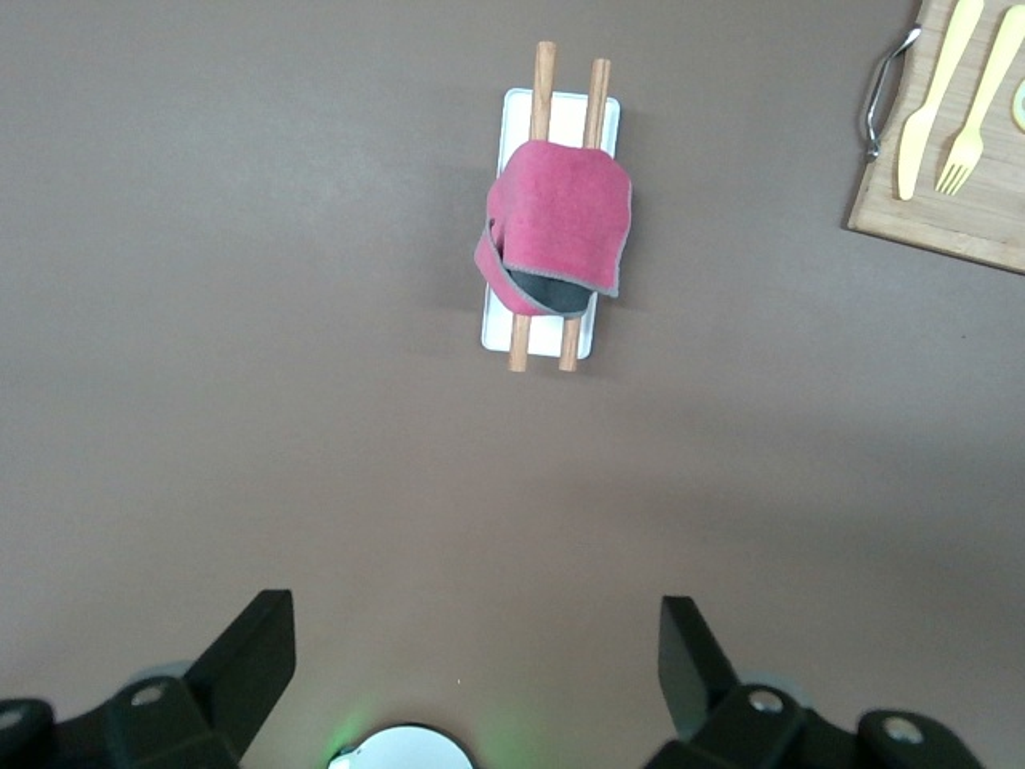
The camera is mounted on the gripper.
Which lies at a shorter distance from the camera: the white tray located at (567, 104) or the cloth located at (550, 249)?
Options: the cloth | the white tray
-> the cloth
Tell me how far into the scene the wooden board located at (977, 225) sits, measured from the camera.
Options: 57.2 centimeters | 117.7 centimeters | 242.1 centimeters | 498.0 centimeters
-> 57.2 centimeters
How wide is the cloth located at (550, 249), so I know how far to open the claw?
Options: 20.7 centimeters | 38.5 centimeters | 11.1 centimeters
-> 11.1 centimeters
How far apart are the cloth located at (550, 249) and the wooden board located at (977, 225) in real space, point to point?
Options: 67.9 centimeters | 42.0 centimeters
-> 42.0 centimeters
